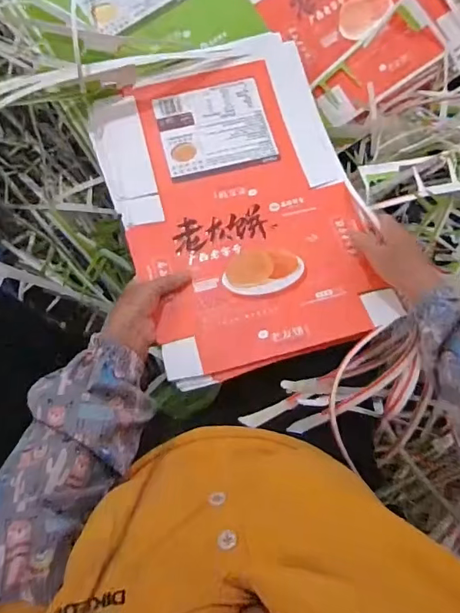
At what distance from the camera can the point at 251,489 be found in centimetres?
35.1

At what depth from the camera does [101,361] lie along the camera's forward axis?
50.3 centimetres

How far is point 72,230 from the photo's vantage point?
76.0cm

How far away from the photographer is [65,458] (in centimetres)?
42.3

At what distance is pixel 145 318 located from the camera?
0.558 m

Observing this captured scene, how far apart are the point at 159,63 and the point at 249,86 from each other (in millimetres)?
141

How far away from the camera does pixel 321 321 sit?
563 millimetres

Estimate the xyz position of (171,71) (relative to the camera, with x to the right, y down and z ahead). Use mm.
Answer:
(-89, -356, 711)

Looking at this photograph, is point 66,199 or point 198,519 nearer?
point 198,519

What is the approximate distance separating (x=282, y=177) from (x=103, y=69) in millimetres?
302

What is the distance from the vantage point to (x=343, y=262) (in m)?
0.594

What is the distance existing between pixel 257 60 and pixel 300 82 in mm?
76

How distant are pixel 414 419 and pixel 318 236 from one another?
256 millimetres

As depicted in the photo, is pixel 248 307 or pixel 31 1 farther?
pixel 31 1

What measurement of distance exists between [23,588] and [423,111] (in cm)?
83.9

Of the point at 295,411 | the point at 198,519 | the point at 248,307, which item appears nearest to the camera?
the point at 198,519

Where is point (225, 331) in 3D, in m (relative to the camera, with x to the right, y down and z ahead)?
(-0.006, 0.030, 0.559)

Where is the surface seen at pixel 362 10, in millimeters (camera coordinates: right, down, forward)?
(215, -482, 763)

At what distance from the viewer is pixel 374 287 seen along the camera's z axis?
577mm

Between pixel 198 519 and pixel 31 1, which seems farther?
pixel 31 1

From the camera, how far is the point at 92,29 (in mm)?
704

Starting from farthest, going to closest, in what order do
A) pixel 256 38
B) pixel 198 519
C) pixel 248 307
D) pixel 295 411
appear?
pixel 256 38 → pixel 248 307 → pixel 295 411 → pixel 198 519

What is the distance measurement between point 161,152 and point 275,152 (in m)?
0.164
